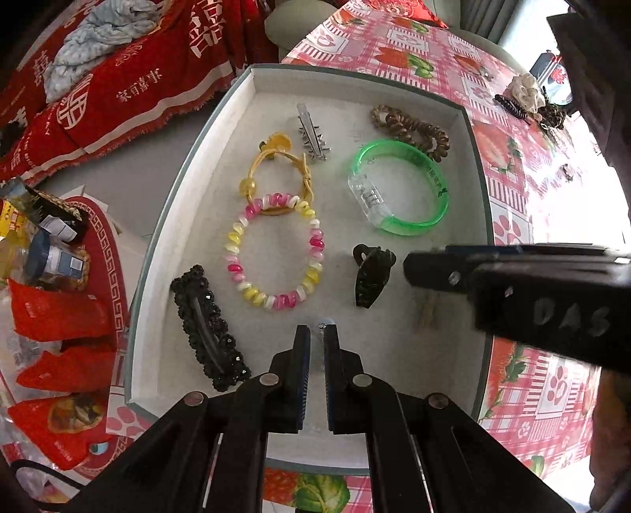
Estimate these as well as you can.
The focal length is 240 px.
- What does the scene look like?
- A white tray holding hair accessories and bracelets sits on a pink patterned tablecloth, with black gripper jaws reaching over it. To the left are red packets and other items on a red and white surface. A red patterned cloth with a crumpled pale fabric on it is in the upper left.
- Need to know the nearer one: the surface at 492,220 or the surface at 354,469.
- the surface at 354,469
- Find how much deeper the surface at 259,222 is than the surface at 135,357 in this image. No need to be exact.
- 2 inches
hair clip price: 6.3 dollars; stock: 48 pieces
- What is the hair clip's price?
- The hair clip costs 6.3 dollars.
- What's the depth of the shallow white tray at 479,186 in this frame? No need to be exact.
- 6 inches
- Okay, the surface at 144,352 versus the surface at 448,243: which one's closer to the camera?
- the surface at 144,352
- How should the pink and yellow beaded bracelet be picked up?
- Gently pinch the beaded band, without stretching it
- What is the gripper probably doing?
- Picking up or sorting small accessories
